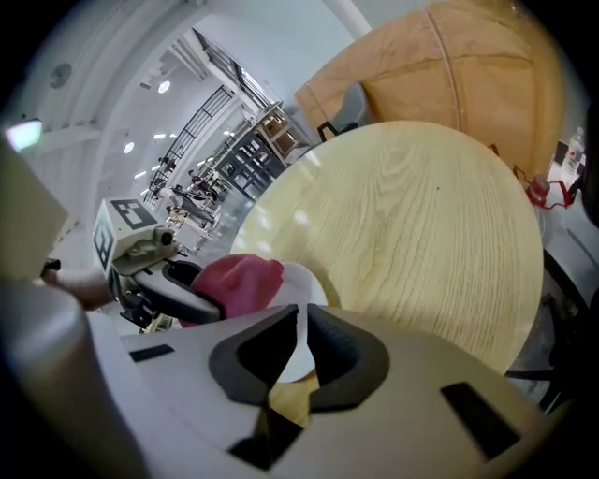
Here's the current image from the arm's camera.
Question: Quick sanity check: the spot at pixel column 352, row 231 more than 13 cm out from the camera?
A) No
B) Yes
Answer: B)

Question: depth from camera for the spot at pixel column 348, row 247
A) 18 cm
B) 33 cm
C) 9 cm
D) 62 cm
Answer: A)

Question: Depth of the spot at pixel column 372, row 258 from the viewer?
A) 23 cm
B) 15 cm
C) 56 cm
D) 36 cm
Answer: B)

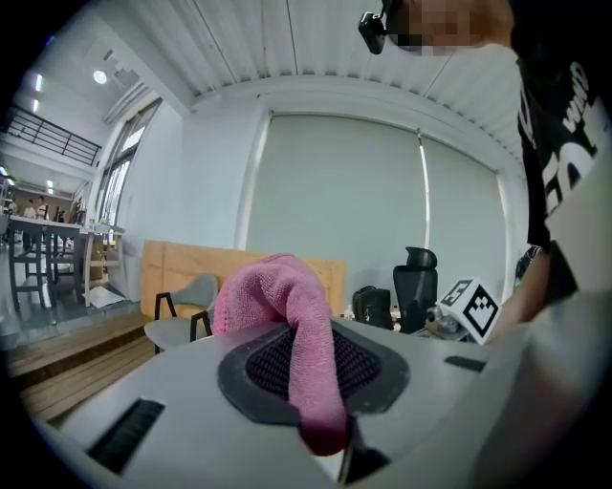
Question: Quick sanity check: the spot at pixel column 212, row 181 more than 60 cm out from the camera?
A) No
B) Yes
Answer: B)

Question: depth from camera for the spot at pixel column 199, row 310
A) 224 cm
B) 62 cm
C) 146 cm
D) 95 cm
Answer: D)

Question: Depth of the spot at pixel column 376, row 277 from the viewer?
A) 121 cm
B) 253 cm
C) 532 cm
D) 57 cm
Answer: A)

